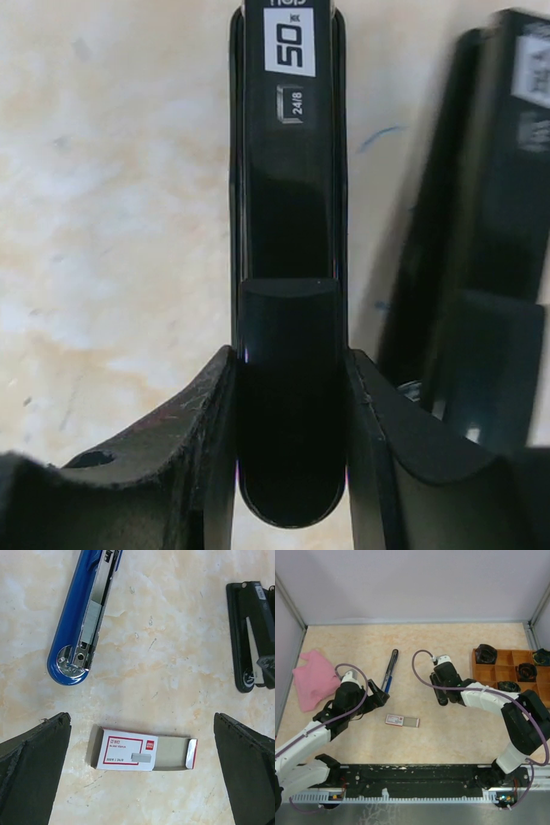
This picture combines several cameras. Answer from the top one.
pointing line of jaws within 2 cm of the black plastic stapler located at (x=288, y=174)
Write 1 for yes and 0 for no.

0

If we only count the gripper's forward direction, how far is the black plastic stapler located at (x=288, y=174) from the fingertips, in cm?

~2.5 cm

